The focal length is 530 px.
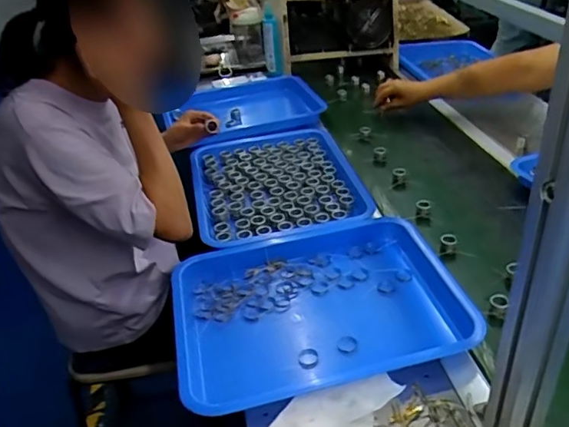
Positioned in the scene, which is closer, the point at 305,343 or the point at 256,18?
the point at 305,343

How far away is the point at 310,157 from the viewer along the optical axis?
3.396ft

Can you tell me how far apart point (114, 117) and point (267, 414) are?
0.538 meters

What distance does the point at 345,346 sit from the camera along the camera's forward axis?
2.213 feet

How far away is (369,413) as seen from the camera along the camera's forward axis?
58.5 cm

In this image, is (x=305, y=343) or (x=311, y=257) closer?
(x=305, y=343)

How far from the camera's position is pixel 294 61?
1.420m

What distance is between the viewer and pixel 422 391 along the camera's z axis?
0.618 m

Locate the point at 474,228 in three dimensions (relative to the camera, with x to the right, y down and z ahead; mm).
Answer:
(317, 25, 871)

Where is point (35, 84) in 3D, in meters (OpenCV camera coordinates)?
(-0.374, -0.194, 0.824)

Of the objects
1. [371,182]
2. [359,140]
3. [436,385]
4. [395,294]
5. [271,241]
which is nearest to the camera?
[436,385]

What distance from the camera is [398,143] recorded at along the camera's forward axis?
1107mm

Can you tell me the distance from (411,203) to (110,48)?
586 millimetres

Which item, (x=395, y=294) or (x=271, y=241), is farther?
(x=271, y=241)

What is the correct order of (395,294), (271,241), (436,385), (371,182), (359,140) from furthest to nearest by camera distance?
(359,140)
(371,182)
(271,241)
(395,294)
(436,385)

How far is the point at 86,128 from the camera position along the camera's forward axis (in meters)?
0.842

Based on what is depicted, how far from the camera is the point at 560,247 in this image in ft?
1.297

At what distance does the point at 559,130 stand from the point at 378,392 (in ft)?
1.192

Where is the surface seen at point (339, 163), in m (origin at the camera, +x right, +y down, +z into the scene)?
(0.105, -0.095, 0.997)

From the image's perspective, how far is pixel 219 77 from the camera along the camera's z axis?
4.934ft

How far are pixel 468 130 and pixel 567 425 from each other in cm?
81.7

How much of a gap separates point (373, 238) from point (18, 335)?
142.4 cm

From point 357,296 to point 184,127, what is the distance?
469 mm
